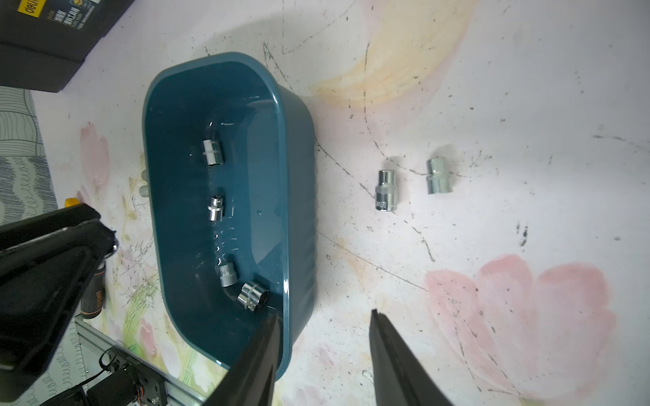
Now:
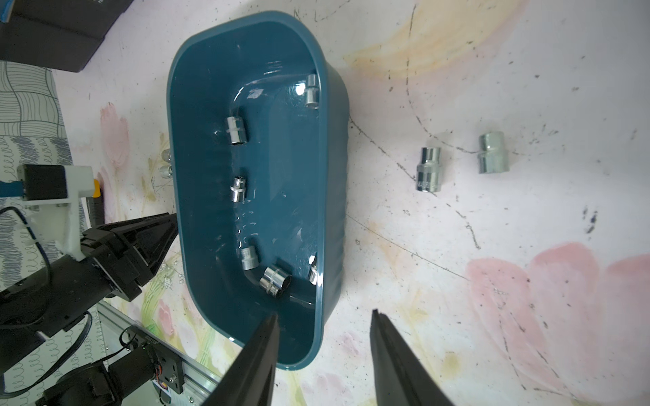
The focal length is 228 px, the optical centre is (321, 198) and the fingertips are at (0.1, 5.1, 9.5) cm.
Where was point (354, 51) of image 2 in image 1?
[318, 82]
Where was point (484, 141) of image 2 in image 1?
[430, 165]
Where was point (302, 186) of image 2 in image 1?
[276, 205]
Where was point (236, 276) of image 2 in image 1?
[216, 293]
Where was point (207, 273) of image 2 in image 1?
[187, 291]
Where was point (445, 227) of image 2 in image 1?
[404, 242]
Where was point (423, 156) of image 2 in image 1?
[379, 179]
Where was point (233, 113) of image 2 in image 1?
[209, 137]
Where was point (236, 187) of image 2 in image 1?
[213, 206]
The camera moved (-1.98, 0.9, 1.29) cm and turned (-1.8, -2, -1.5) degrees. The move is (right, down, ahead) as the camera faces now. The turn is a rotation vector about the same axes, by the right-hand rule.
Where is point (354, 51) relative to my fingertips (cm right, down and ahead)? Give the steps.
In image 1: (318, 82)
Lens distortion: small
With the camera's turn undone = (318, 82) rotated by (1.8, 2, 1.5) degrees = (329, 73)
Disparity in x = 329 - 354 = -25 px
Pixels from centre = 329 - 321 = 8 px
Depth = (focal length * move right - pixels from centre * move ahead) / disparity = (228 * (-1.98) - 8 * 1.29) / (-25) = (-451.44 - 10.32) / (-25) = -461.76 / (-25) = 18.5 cm
Right of the camera ≈ 2.7 cm
Down from the camera ≈ -11.2 cm
Offset = (right, down, depth) - fingertips = (2.7, -11.2, 18.5) - (0.1, 5.1, 9.5) = (2.6, -16.3, 9.0) cm
Is that point where the fingertips would close? no
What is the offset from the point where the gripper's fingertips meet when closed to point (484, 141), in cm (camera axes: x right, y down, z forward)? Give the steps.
In image 1: (430, 165)
Lens distortion: small
With the camera's turn undone = (430, 165) rotated by (1.8, 2, 1.5) degrees = (441, 160)
Disparity in x = 441 - 484 = -43 px
Pixels from centre = 441 - 321 = 120 px
Depth = (focal length * move right - pixels from centre * move ahead) / disparity = (228 * (-1.98) - 120 * 1.29) / (-43) = (-451.44 - 154.8) / (-43) = -606.24 / (-43) = 14.1 cm
Right of the camera ≈ 10.1 cm
Down from the camera ≈ -3.3 cm
Offset = (right, down, depth) - fingertips = (10.1, -3.3, 14.1) - (0.1, 5.1, 9.5) = (10.0, -8.4, 4.6) cm
Is that point where the fingertips would close? no
